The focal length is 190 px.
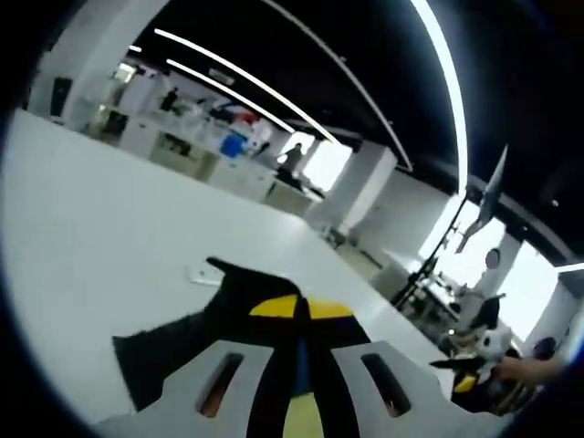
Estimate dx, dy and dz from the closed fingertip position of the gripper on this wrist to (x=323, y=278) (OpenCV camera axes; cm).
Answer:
(8.4, 16.6, 51.4)

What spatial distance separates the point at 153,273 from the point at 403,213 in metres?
4.99

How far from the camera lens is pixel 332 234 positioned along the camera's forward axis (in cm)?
372.7

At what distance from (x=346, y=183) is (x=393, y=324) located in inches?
165.25

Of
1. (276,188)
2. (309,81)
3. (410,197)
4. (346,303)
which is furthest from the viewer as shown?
(410,197)

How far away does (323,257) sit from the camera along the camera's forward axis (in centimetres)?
82.9

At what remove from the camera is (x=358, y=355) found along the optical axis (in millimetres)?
57

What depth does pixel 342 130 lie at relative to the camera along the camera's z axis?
4974 millimetres

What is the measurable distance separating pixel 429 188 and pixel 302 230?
14.787 feet

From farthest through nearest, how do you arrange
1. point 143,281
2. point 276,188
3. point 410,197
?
point 410,197, point 276,188, point 143,281

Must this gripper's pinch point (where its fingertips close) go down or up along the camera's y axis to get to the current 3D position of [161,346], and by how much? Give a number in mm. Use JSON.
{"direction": "down", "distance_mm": 108}

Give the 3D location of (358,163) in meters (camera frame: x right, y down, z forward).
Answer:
(1.412, -1.246, 4.424)

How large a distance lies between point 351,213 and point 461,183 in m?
2.57

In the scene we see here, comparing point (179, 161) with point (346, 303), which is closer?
point (346, 303)

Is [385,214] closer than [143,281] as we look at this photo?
No

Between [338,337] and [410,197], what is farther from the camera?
[410,197]

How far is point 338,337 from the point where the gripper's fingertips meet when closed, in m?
0.06

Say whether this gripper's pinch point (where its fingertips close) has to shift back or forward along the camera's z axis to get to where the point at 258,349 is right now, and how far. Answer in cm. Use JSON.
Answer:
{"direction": "back", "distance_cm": 6.2}

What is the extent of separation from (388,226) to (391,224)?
0.12m

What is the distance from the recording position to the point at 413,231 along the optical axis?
4077 mm

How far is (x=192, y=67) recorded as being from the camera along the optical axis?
394.5 centimetres

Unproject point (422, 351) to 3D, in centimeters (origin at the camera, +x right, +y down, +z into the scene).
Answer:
(41.9, 46.3, 43.4)

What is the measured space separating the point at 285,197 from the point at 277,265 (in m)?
2.34

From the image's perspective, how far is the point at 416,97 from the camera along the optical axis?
2.06m

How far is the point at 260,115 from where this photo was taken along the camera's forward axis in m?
6.08

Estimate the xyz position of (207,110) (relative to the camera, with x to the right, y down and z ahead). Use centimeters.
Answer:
(-288.2, -327.8, 495.1)

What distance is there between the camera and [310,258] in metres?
0.74
